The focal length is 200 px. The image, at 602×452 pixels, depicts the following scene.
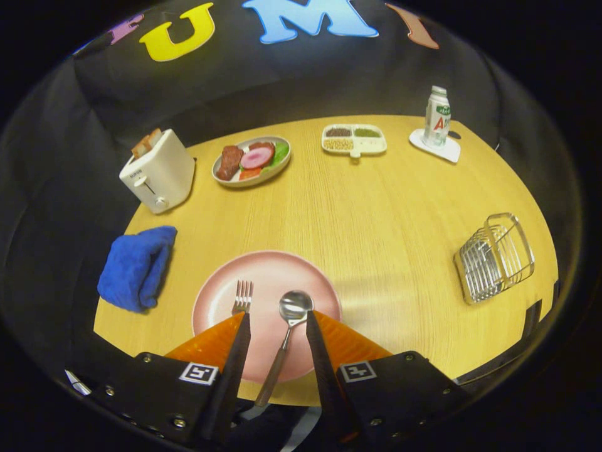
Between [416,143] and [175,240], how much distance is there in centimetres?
62.7

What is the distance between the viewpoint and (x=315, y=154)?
0.463m

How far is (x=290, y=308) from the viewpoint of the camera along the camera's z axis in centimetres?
23.8

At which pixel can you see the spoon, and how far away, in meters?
(288, 329), 0.223 meters

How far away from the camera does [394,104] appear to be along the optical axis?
51.5 centimetres

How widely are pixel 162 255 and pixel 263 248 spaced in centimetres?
18.4

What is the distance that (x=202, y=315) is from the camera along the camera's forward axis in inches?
9.11

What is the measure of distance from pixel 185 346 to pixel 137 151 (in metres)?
0.453

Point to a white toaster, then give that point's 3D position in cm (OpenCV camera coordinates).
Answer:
[157,171], at (-28.2, -13.0, 31.4)

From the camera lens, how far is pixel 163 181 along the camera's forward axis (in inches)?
13.33

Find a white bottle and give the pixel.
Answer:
[436,117]

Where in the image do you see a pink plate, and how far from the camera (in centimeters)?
[266,276], 27.5 centimeters

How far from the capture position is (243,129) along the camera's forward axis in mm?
615

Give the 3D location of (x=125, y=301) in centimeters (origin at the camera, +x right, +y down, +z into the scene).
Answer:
(-28.9, 14.6, 21.5)

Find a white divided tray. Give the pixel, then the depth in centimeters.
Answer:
(353, 139), 45.5 centimeters

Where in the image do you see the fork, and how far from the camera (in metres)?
(242, 297), 0.258 metres

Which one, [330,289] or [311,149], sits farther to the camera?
[311,149]

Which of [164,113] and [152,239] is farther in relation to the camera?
[164,113]

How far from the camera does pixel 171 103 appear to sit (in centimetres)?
43.7

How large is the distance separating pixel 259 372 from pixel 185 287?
19.5 centimetres

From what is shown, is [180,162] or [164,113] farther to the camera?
[164,113]

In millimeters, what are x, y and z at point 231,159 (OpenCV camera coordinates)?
(-165, -186, 447)

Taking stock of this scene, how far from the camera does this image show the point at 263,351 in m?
0.207
